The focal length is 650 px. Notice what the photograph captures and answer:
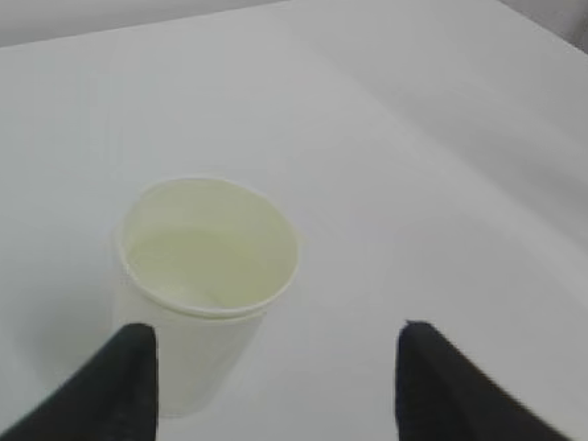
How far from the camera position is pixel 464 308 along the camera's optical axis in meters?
0.397

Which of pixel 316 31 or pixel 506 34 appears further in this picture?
pixel 506 34

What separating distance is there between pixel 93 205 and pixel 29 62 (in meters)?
0.143

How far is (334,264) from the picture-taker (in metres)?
0.387

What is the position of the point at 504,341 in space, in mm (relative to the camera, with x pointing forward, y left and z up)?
(386, -121, -70)

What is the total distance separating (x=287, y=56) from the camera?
559 millimetres

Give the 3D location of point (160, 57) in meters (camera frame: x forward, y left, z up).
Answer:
(0.494, 0.103, 0.126)

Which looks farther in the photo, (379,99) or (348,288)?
(379,99)

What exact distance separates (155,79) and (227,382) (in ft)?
0.828

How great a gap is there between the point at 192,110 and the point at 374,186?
14.0 cm

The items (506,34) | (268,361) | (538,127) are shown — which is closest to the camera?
(268,361)

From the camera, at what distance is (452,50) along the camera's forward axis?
26.69 inches

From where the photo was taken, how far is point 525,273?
0.440 m

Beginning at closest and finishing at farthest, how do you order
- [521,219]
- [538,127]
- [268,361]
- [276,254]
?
[276,254], [268,361], [521,219], [538,127]

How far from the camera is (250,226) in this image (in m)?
0.278

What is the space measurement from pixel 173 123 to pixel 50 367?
8.06 inches

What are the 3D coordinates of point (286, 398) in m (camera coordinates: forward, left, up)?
(0.311, 0.004, -0.084)

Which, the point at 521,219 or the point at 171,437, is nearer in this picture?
the point at 171,437

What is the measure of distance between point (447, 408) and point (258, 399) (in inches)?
8.81

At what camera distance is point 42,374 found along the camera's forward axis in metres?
0.280

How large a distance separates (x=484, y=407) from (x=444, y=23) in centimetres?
70.2

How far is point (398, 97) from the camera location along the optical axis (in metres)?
0.568

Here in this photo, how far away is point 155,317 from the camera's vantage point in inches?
8.97
